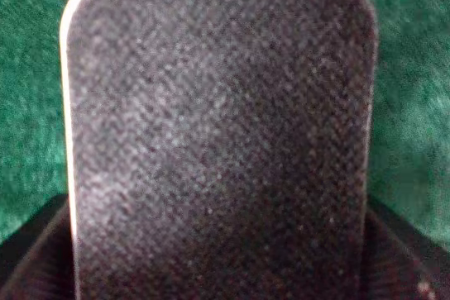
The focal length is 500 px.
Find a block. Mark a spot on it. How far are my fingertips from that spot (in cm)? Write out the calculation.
Where the fingertips would meet: at (207, 227), depth ≈ 12.4 cm
Block: at (222, 135), depth ≈ 8.8 cm
Ahead = object depth - fingertip depth = 8.8 - 12.4 = -3.6 cm
Right of the fingertips ≈ 0.2 cm
Down from the fingertips ≈ -2.5 cm
Total distance = √(ahead² + right² + down²) = √((-3.6)² + 0.2² + (-2.5)²) = 4.4 cm
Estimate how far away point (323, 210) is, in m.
0.092
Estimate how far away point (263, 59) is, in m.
0.085
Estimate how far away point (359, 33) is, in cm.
8.6
